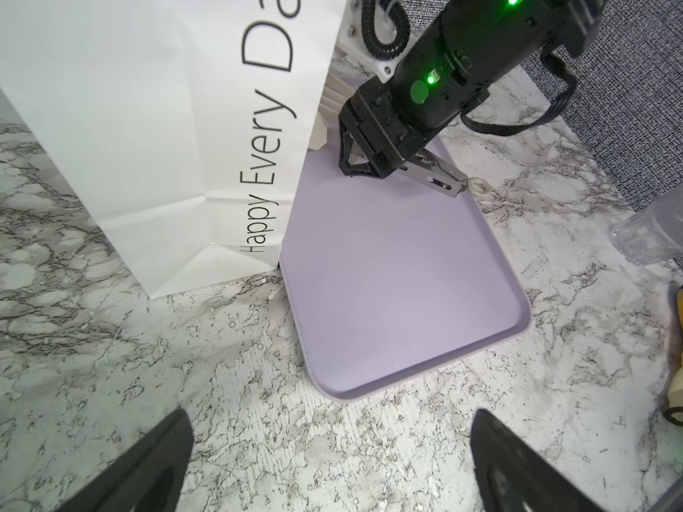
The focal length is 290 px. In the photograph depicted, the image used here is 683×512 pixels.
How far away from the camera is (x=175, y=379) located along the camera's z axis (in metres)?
0.219

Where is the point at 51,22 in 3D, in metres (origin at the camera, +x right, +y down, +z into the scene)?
(-0.083, -0.063, 0.080)

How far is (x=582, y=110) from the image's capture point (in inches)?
23.69

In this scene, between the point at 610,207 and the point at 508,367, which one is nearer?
the point at 508,367

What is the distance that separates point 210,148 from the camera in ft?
0.463

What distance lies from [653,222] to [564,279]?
15.1 cm

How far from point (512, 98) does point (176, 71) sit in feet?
2.033

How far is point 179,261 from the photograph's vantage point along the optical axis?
0.681ft

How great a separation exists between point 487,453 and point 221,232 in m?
0.189

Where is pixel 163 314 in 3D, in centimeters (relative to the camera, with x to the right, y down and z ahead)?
(-15.2, 4.7, 23.6)

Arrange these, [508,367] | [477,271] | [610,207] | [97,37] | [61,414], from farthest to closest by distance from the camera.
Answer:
[610,207] > [477,271] > [508,367] > [61,414] > [97,37]

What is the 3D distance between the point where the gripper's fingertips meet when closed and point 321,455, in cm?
16.5

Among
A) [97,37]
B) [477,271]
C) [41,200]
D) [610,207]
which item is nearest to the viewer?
[97,37]

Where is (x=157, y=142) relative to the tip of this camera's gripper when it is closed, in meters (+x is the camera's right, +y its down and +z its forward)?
(-0.078, -0.101, 0.033)

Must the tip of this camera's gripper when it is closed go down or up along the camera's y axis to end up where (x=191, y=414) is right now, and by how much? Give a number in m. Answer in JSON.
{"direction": "down", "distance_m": 0.061}

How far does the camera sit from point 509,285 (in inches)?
13.79

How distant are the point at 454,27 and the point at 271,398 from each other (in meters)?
0.277

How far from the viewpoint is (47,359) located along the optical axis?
201 millimetres

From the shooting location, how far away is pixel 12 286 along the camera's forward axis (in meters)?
0.213

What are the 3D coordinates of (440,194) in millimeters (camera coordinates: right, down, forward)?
(129, -75, 384)

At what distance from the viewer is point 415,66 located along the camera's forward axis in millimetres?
209

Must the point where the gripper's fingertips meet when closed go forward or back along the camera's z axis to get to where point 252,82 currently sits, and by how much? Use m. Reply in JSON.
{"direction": "forward", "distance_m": 0.026}

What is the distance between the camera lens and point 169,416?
8.4 cm

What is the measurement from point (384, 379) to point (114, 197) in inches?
9.38

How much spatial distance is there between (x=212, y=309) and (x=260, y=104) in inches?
7.08

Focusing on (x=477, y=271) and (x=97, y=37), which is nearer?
(x=97, y=37)

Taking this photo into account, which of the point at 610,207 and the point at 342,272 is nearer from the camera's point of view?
the point at 342,272
